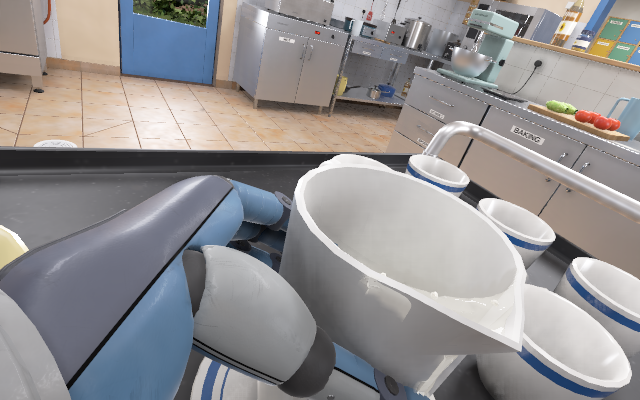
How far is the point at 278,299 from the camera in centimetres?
8.2

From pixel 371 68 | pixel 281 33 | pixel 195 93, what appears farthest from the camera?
pixel 371 68

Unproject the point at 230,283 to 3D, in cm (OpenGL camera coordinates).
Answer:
(-2.0, -1.9, -7.6)

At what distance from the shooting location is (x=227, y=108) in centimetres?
319.7

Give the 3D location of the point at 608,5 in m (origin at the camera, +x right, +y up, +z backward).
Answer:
(2.879, 1.941, -3.353)

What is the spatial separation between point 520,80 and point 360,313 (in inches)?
95.81

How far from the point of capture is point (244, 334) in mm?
76

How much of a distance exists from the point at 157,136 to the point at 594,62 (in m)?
2.630

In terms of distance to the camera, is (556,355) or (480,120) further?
(480,120)

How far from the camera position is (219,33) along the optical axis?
3.461m

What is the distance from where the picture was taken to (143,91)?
300.3 cm

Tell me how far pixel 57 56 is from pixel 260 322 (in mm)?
3814

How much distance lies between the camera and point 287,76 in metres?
3.310

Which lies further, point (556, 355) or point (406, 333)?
point (556, 355)

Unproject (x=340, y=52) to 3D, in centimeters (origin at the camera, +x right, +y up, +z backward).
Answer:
(21.1, 151.6, -345.5)

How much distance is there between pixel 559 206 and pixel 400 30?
314.1cm

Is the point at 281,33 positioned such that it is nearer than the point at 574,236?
No

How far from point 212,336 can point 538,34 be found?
4.252 m

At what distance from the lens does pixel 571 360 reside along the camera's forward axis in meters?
0.225

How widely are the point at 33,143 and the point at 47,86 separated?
1021 mm

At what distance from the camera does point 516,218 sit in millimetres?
362

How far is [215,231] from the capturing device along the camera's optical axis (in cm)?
9.4

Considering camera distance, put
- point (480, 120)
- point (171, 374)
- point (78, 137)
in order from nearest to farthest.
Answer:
point (171, 374) → point (480, 120) → point (78, 137)
